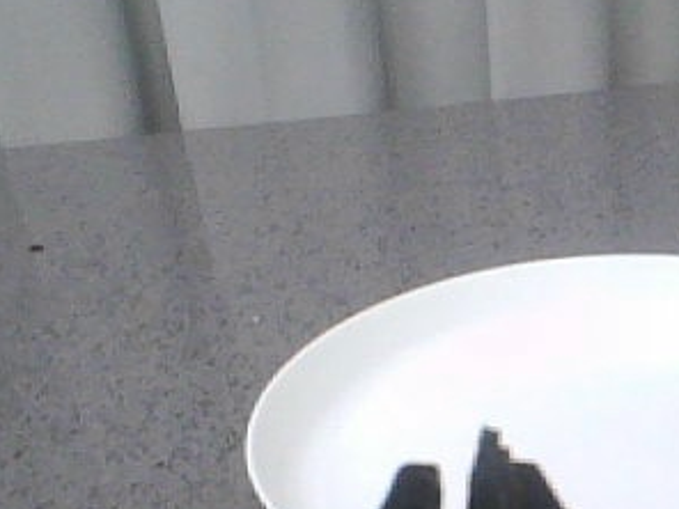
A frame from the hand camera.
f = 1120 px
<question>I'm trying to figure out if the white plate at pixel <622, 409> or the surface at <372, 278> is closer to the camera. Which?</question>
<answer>That would be the white plate at pixel <622, 409>.</answer>
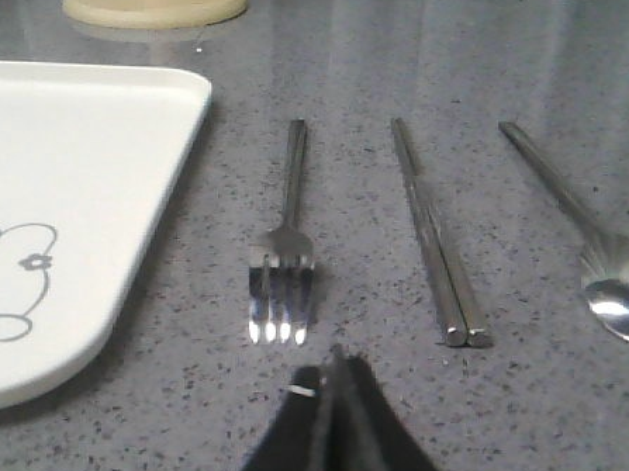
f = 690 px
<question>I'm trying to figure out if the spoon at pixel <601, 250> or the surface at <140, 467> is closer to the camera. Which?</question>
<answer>That would be the surface at <140, 467>.</answer>
